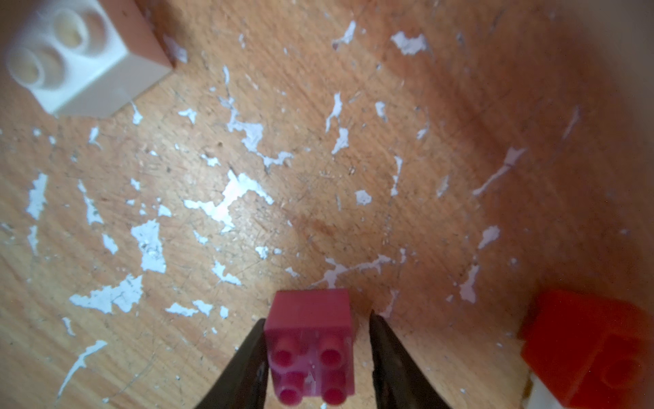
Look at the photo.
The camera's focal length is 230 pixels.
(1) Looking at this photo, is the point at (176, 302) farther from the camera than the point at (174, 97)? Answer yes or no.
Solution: Yes.
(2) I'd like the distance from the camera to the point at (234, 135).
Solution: Its depth is about 84 millimeters.
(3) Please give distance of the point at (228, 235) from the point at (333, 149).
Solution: Close to 54 millimeters.
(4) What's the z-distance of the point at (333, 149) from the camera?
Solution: Close to 84 millimeters.
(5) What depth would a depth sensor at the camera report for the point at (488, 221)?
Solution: Estimated at 88 millimeters.
